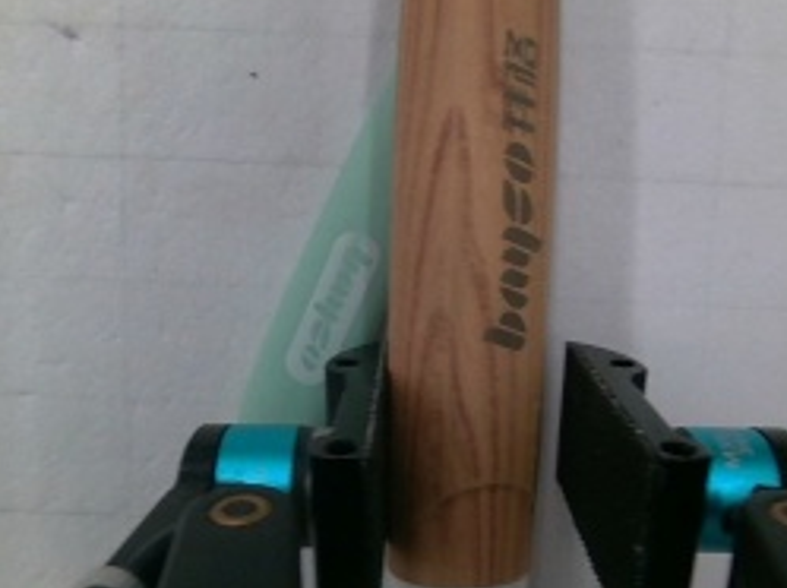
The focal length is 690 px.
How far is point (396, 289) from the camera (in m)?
0.080
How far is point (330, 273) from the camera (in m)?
0.106
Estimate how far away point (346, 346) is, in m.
0.106
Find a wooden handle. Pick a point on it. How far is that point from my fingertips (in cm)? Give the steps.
Where the fingertips would meet: at (469, 410), depth ≈ 11.4 cm
Wooden handle: at (472, 184), depth ≈ 7.4 cm
Forward = object depth − fingertip depth = 7.4 − 11.4 = -4.0 cm
Right of the fingertips ≈ -0.3 cm
Down from the fingertips ≈ -2.7 cm
Total distance = √(forward² + right² + down²) = √((-4.0)² + (-0.3)² + (-2.7)²) = 4.8 cm
